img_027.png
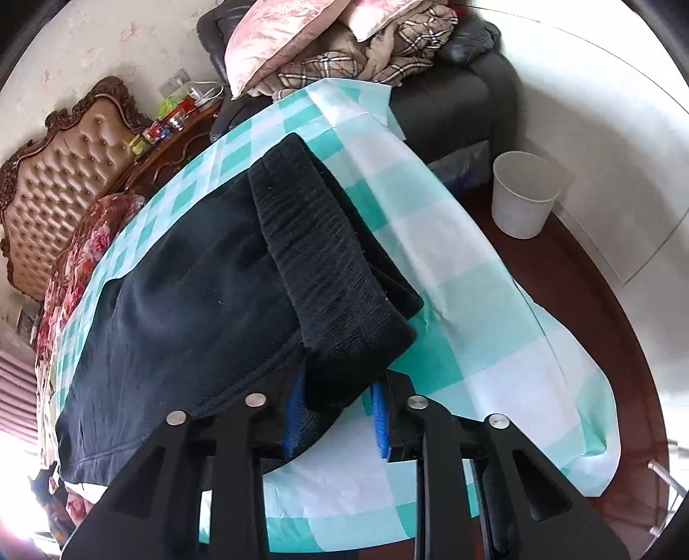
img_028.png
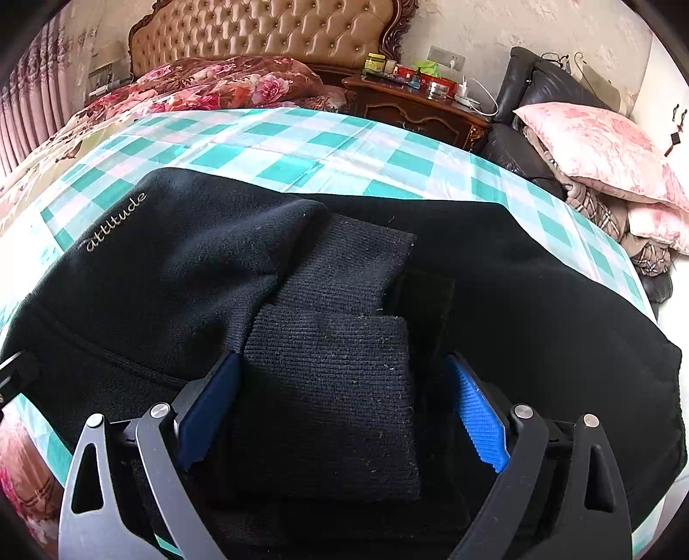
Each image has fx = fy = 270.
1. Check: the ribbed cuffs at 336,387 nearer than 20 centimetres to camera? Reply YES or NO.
YES.
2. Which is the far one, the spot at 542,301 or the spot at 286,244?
spot at 542,301
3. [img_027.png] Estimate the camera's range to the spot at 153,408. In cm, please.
16.6
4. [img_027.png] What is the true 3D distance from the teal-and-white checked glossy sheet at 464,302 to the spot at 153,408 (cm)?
25.2
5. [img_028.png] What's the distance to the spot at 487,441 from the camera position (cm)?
6.6
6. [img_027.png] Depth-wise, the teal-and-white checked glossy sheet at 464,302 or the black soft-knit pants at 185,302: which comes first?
teal-and-white checked glossy sheet
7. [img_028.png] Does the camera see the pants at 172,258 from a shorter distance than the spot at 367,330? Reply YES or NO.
NO.
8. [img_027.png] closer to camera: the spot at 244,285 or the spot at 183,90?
spot at 244,285
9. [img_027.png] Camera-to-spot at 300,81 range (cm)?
48.3
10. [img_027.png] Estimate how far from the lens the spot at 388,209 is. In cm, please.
18.5
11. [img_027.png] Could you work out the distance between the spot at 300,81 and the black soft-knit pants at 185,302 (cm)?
57.9
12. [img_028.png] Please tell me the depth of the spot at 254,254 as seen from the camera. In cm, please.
12.6
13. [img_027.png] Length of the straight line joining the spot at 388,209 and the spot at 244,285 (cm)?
11.5
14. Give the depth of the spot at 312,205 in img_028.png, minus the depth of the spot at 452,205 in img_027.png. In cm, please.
-3.0
